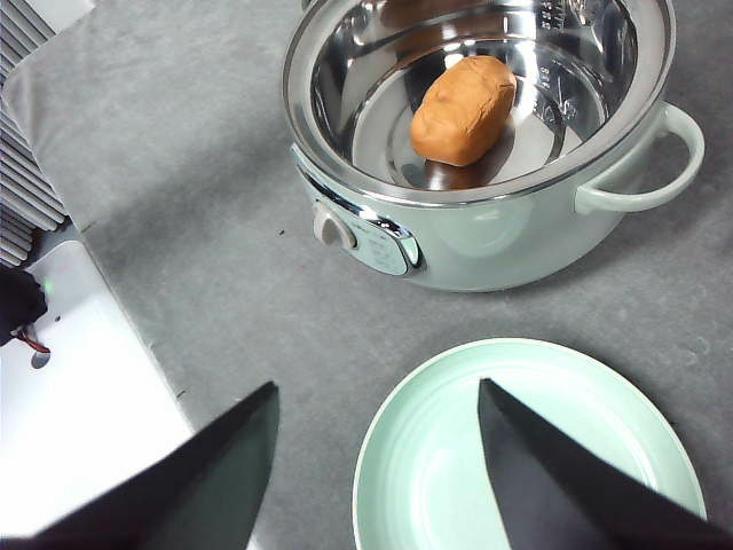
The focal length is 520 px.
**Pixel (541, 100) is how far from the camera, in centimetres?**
40.4 centimetres.

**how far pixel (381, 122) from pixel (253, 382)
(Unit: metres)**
0.235 metres.

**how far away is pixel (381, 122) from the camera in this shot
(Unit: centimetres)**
42.9 centimetres.

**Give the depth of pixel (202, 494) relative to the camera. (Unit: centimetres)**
8.0 centimetres.

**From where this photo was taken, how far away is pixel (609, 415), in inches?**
12.9 inches.

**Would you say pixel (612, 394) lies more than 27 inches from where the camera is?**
No.

